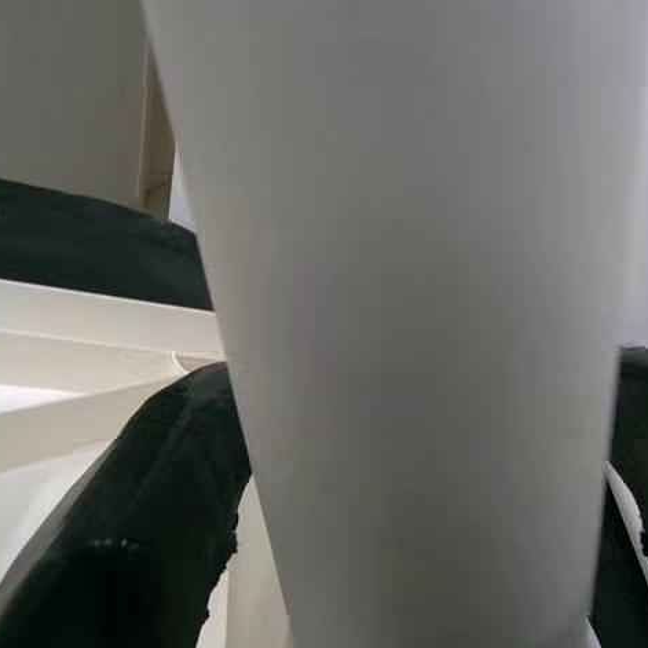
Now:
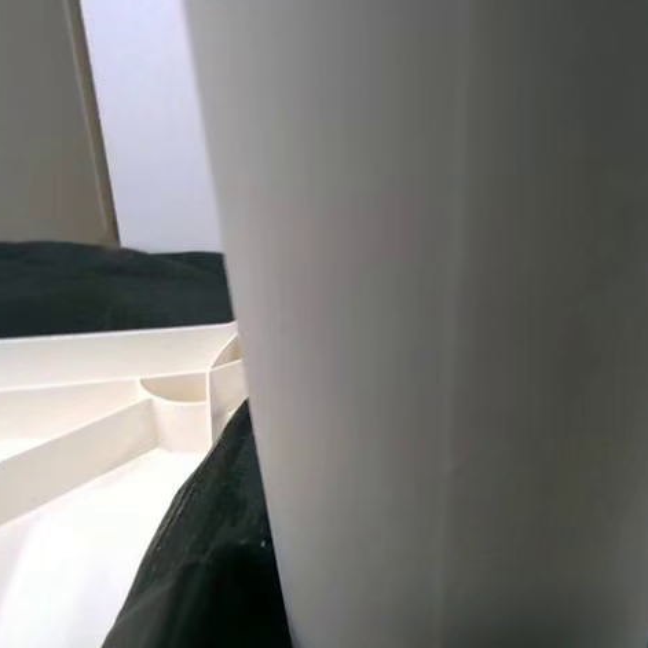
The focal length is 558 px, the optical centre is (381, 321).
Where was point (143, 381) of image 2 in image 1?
[178, 357]
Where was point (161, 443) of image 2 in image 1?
hidden
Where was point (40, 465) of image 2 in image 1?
[68, 417]
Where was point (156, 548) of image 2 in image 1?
on the gripper
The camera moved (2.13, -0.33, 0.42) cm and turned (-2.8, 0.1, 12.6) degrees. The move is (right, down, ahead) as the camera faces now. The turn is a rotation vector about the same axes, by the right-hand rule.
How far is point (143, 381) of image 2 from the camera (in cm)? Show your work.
Match in image 1: (178, 357)
Lens distortion: small
Without the rotation = (178, 357) rotated by (2.8, -0.1, -12.6) degrees = (187, 373)
Parallax in x = 187 - 143 = 44 px
Pixels from centre = 187 - 381 = -194 px
Depth = (focal length × move right - pixels from centre × move ahead) / parallax = (558 × 2.13 - (-194) × 0.42) / 44 = (1188.54 - (-81.48)) / 44 = 1270.02 / 44 = 28.9 cm
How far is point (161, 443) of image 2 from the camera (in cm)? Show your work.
Match in image 1: hidden, so can't triangulate
Depth by eye ≈ 25.8 cm
